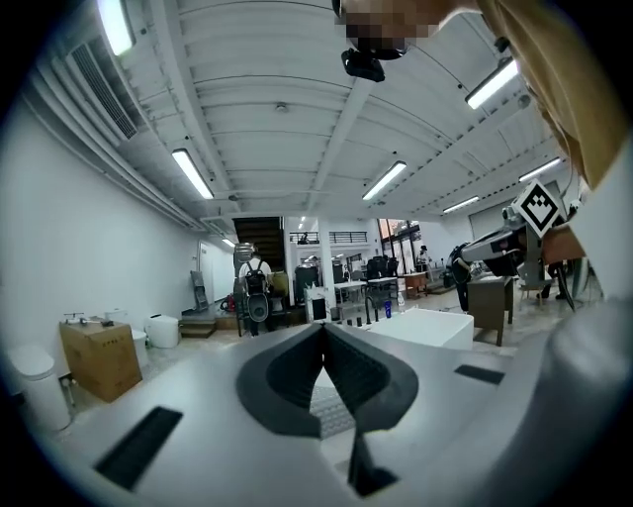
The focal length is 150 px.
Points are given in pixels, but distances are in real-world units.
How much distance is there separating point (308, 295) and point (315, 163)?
2.435m

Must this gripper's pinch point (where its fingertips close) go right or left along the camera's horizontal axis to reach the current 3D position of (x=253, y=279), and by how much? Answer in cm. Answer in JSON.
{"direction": "left", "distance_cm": 106.9}

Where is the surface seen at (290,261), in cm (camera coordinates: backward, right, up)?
(-374.2, -71.3, -26.6)

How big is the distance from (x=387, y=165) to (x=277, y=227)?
123.03 inches

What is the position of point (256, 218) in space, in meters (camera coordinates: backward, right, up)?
(-3.886, -1.698, 0.914)

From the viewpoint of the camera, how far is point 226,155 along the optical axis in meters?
1.776

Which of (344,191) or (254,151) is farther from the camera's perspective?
(344,191)

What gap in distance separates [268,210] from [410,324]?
3.655 metres

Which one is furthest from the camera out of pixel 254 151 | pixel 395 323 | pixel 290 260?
pixel 290 260

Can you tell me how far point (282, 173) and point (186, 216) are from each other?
2291 mm

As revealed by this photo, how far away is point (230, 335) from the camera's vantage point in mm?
2461

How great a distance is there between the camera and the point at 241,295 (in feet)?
8.268

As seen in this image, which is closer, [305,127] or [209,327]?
[305,127]

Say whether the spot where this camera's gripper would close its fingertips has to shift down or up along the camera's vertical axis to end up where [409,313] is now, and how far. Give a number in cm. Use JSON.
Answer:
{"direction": "down", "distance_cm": 61.6}

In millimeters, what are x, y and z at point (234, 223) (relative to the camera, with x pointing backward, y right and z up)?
(-3657, -2233, 755)

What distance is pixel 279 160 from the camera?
211.5 cm

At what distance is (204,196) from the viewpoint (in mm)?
2050

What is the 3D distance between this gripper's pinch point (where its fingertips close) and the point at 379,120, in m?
2.331

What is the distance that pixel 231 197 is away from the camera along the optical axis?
2358mm

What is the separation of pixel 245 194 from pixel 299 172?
130.9 cm

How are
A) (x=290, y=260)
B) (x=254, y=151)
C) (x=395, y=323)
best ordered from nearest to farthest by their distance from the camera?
(x=395, y=323)
(x=254, y=151)
(x=290, y=260)

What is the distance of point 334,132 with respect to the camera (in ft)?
5.313

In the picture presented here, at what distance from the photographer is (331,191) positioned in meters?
3.188

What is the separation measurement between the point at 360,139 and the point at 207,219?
140.95 inches

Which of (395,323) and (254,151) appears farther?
(254,151)

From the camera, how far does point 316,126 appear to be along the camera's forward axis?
5.138ft

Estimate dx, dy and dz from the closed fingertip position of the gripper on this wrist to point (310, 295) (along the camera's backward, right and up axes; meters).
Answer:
(-2.800, -0.173, -0.831)
